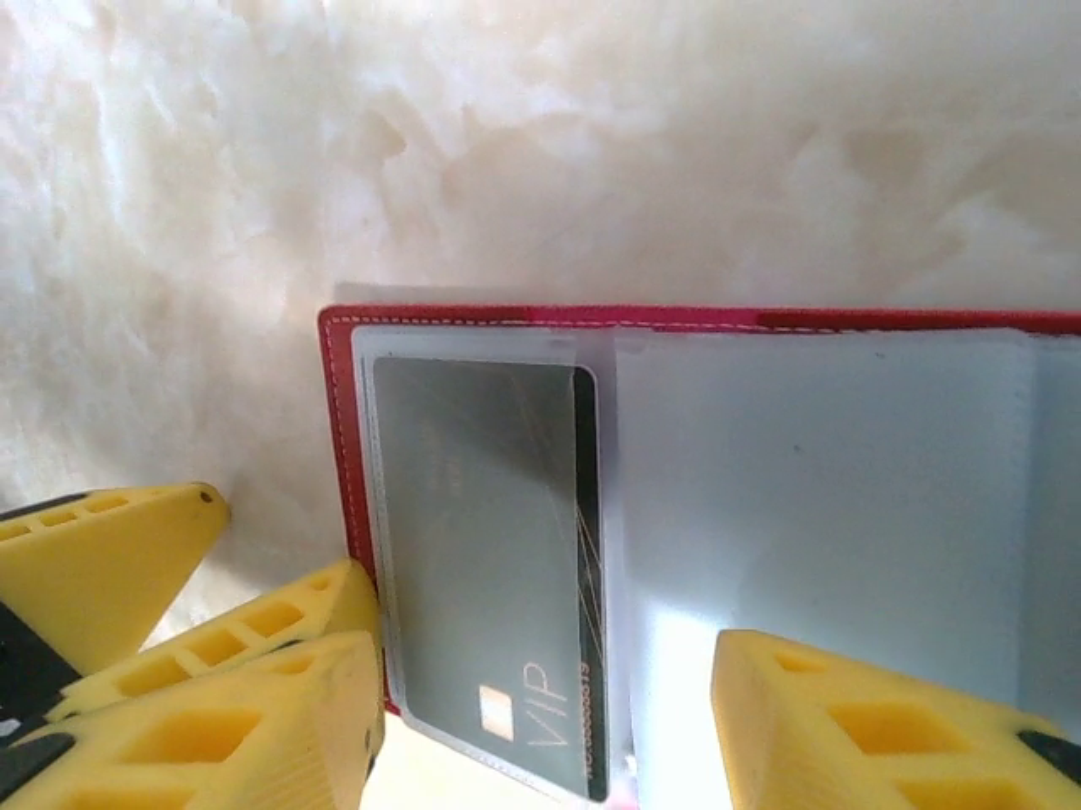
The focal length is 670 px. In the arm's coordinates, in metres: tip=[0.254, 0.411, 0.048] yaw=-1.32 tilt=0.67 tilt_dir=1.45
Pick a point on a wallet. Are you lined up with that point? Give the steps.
Wallet: pixel (586, 490)
Spot straight below the gripper: (649, 579)
Error right in the image ≈ -0.012 m
Error up in the image ≈ 0.014 m
Image right, in the arm's axes = (cos(yaw), sin(yaw)) = (cos(-1.32), sin(-1.32)) = (0.248, -0.969)
Image up, in the arm's axes = (-sin(yaw), cos(yaw)) = (0.969, 0.248)
Move = error right * image right + error up * image up = -0.012 * (0.248, -0.969) + 0.014 * (0.969, 0.248) = (0.011, 0.015) m
New position = tip + move = (0.254, 0.411) + (0.011, 0.015) = (0.265, 0.426) m
Length of the move = sqrt(0.011^2 + 0.015^2) = 0.019 m
Lined up (within 0.02 m)? 0.019 < 0.02, so yes
